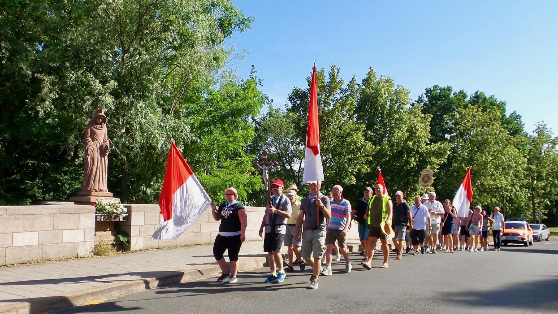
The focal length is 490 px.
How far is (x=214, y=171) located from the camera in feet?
78.3

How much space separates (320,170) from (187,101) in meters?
16.1

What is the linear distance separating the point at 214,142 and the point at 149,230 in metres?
10.7

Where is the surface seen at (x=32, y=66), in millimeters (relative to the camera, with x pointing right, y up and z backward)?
(-9310, 3420, -18594)

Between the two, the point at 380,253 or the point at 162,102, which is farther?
the point at 162,102

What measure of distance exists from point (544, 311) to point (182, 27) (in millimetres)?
17110

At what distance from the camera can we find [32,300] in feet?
20.9

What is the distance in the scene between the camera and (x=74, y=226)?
10859mm

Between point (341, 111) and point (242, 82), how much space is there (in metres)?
7.75

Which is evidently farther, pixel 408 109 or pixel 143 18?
pixel 408 109

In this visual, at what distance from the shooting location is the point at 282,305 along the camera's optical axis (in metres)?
6.79

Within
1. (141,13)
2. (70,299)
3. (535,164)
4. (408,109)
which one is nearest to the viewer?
(70,299)

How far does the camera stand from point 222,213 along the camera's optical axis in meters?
8.62

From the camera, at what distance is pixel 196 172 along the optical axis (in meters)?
23.4

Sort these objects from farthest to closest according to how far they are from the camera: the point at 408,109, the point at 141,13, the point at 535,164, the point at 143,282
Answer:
the point at 535,164, the point at 408,109, the point at 141,13, the point at 143,282

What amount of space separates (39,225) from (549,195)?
183ft

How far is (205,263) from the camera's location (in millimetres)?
10555

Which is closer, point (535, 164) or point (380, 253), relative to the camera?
point (380, 253)

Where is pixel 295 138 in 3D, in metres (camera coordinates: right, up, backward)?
(1.33, 1.46, -38.62)

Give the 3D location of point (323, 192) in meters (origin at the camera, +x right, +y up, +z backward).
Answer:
(2.92, -2.29, -32.00)

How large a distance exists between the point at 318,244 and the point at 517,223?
23.0 meters

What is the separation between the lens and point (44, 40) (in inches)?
797

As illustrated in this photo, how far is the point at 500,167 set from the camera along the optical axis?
4053cm
